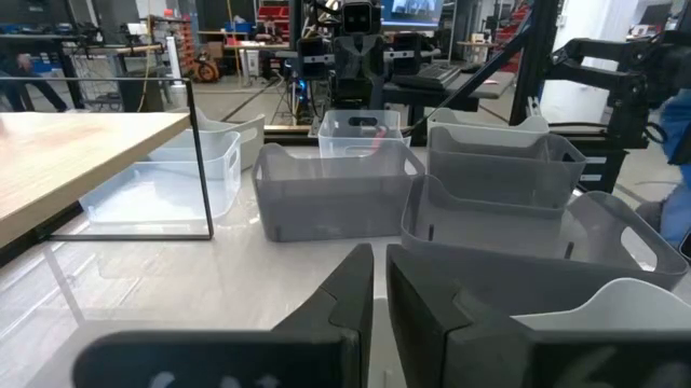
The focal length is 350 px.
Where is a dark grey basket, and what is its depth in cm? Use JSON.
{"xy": [329, 198], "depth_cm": 43.6}
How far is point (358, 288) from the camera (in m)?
0.075
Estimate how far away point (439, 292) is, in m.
0.072
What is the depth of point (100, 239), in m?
0.471
